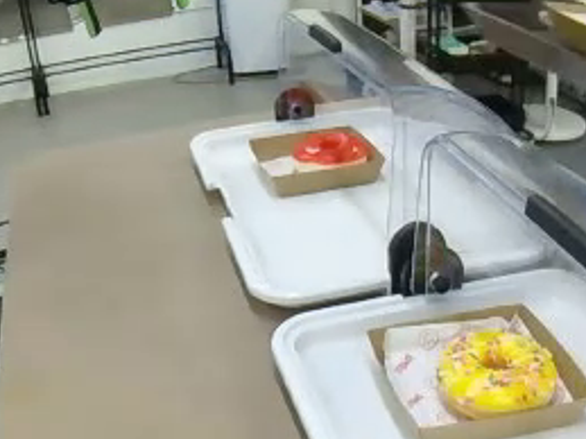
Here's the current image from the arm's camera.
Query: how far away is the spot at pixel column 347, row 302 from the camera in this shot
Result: The distance between the lens and the spot at pixel column 347, row 302 is 75.7 cm.
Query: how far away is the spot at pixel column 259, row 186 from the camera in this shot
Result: The distance between the lens and the spot at pixel column 259, row 186 is 99.2 cm.
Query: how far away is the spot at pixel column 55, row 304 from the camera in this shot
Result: The distance between the lens and the spot at pixel column 55, row 304 is 79.4 cm.
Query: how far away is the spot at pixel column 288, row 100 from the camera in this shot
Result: The distance between the lens and the spot at pixel column 288, row 100 is 110.9 cm.
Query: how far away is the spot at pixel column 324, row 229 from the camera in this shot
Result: The distance between the lens and the spot at pixel column 324, row 229 is 87.9 cm.
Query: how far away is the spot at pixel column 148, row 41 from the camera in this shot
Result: The distance between the lens and the spot at pixel column 148, row 41 is 429.0 cm.
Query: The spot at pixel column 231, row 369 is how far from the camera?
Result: The distance between the camera and the spot at pixel column 231, row 369 comes out to 68.2 cm.
